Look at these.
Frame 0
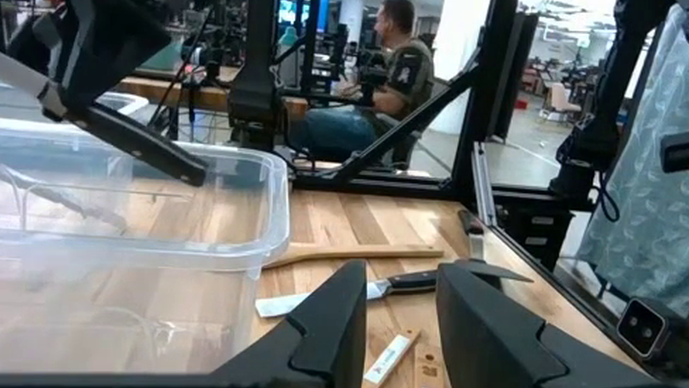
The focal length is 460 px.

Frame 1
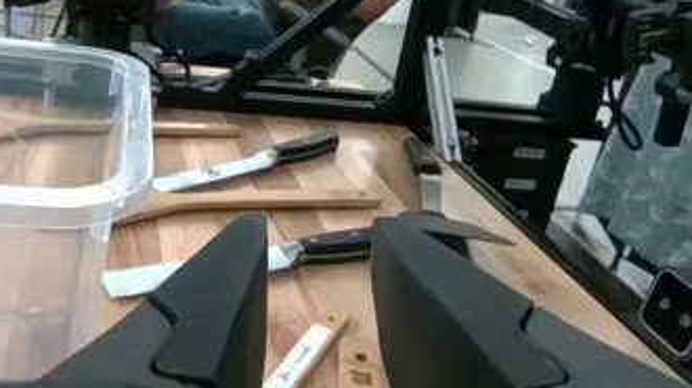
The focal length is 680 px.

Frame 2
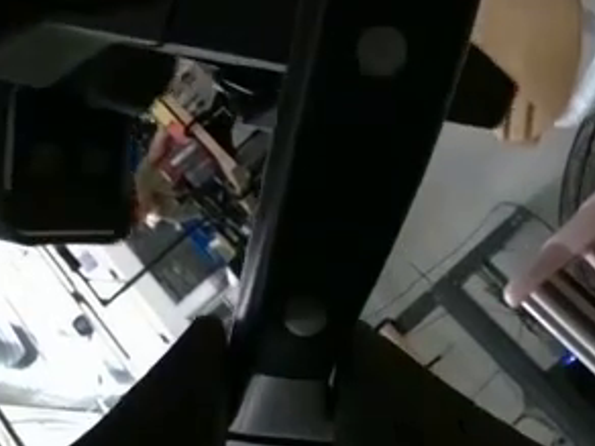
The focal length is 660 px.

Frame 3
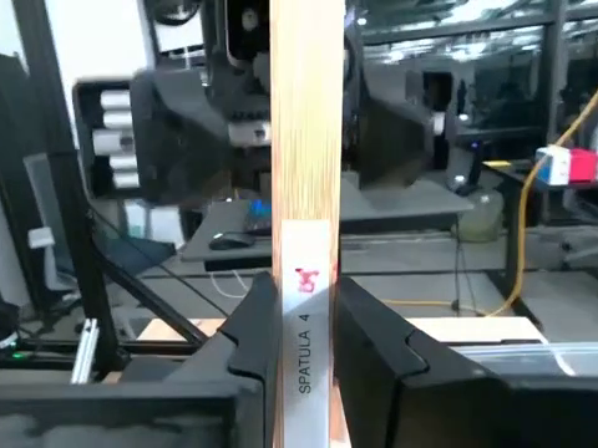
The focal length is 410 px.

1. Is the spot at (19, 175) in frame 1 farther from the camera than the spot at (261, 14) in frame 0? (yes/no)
no
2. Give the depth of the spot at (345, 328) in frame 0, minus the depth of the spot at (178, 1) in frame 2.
-3.0 centimeters
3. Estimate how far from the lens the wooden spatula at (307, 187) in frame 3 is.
approx. 8.7 centimeters
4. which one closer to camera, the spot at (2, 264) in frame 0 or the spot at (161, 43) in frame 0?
the spot at (2, 264) in frame 0
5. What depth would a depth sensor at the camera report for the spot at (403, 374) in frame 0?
approx. 37.4 centimeters
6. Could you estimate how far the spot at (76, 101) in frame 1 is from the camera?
approx. 33.5 centimeters
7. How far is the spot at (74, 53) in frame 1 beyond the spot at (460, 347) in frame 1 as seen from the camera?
approx. 24.9 centimeters
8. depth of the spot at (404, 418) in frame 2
approx. 7.1 centimeters
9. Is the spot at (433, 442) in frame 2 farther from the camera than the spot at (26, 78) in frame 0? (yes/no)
no
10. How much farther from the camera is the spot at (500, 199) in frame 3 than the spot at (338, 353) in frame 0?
374.1 centimeters
